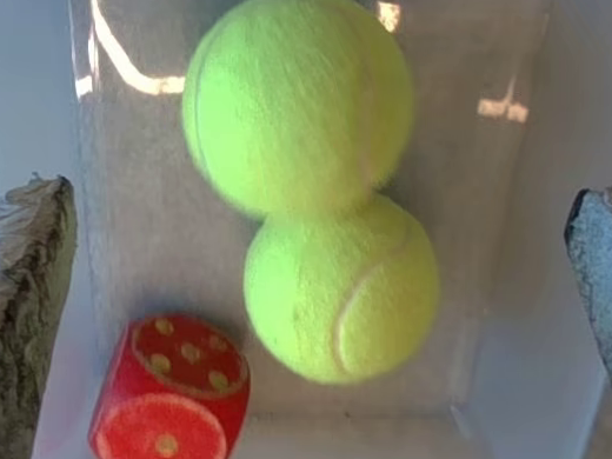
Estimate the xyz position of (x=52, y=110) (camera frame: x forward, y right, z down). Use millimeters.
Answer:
(238, -81, -38)

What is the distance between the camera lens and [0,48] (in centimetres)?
19.7

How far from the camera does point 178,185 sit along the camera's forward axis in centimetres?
27.3

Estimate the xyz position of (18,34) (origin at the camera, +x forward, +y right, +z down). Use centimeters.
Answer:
(20.8, -8.0, -5.4)

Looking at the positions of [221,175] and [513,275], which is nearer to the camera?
[221,175]

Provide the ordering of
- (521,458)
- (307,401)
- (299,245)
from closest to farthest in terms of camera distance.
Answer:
(299,245), (521,458), (307,401)

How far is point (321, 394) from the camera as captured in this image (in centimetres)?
31.5

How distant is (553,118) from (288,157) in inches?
4.07

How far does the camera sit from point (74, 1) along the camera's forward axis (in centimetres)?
24.4

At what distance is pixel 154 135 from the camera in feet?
0.869

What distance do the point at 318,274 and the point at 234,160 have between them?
0.044 m

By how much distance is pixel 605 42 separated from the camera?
233 millimetres

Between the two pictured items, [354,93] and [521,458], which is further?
[521,458]

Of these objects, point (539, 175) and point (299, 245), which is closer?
point (299, 245)

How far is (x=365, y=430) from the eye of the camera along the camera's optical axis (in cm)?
32.8

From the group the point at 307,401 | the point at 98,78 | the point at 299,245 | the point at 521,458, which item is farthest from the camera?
the point at 307,401

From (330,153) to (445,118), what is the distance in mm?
77

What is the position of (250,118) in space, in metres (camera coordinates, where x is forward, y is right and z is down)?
(0.202, -0.015, -0.029)

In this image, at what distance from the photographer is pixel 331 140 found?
20.7 cm

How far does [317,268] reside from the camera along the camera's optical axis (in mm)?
227

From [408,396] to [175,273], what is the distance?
11.2 centimetres

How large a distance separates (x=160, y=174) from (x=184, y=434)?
0.092 meters
